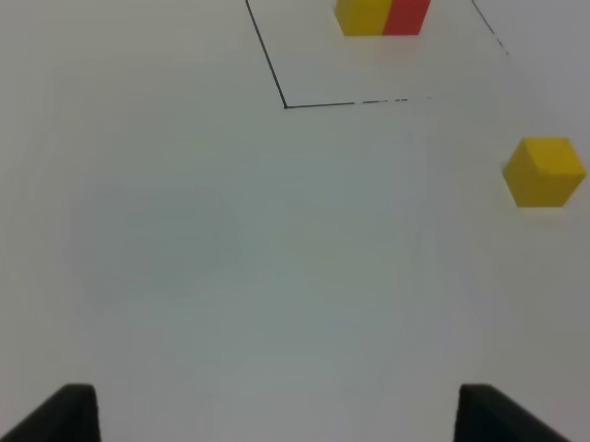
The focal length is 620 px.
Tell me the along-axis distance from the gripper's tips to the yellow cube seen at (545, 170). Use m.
0.330 m
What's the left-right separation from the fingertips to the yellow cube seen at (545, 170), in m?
0.196 m right
